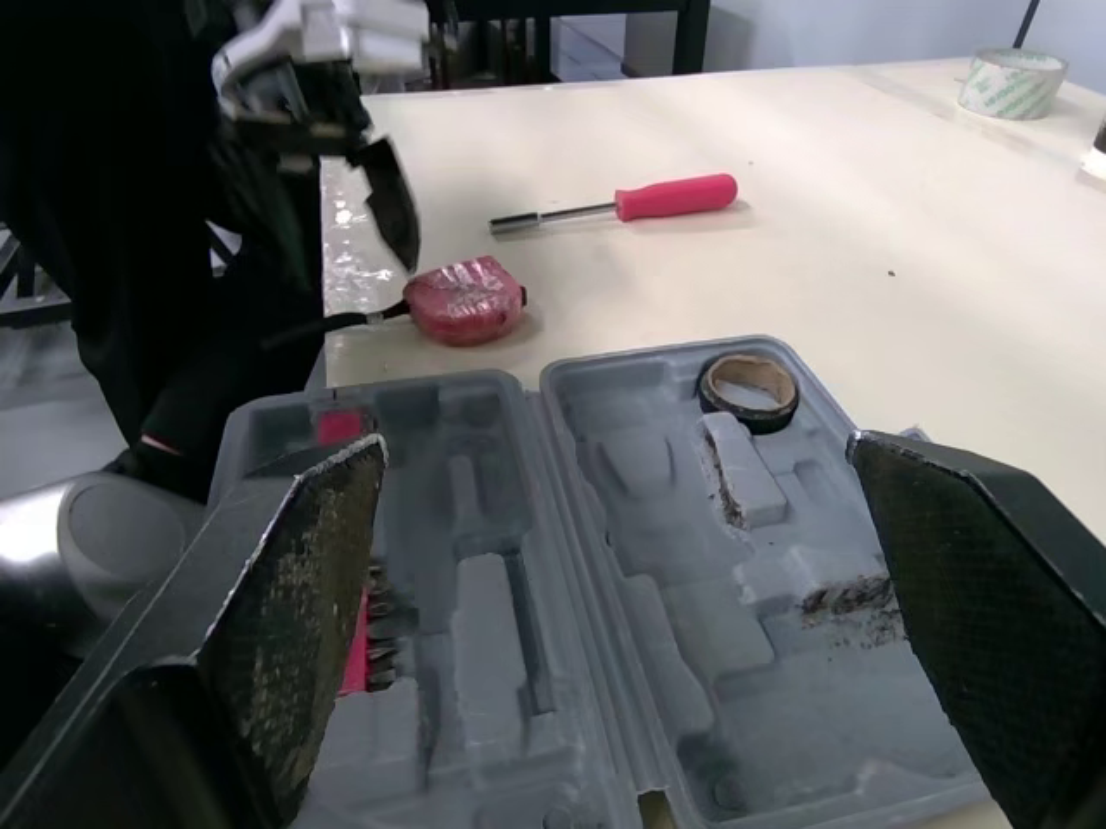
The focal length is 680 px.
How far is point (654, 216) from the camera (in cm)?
46.7
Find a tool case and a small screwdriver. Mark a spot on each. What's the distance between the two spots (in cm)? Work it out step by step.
Tool case: pixel (616, 639), depth ≈ 20.1 cm
Small screwdriver: pixel (700, 194), depth ≈ 45.5 cm
Difference in the image plane ≈ 23.2 cm
Depth difference = 45.5 - 20.1 = 25.4 cm
Distance = √(difference in the image plane² + depth difference²) = √(23.2² + 25.4²) = 34.4 cm
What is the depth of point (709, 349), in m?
0.308
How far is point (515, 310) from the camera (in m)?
0.354
